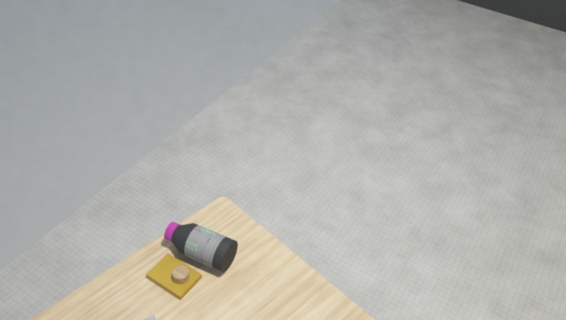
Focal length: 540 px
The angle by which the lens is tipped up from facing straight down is 47 deg.
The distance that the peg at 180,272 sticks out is 1.4 centimeters.
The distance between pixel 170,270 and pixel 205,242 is 6.7 centimeters.
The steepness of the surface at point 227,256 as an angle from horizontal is 89 deg.
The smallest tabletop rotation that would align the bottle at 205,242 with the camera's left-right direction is 26 deg.
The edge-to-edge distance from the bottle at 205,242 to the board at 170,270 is 0.9 centimeters.
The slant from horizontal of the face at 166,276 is 0 deg.
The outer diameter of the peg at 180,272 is 2.3 centimeters.
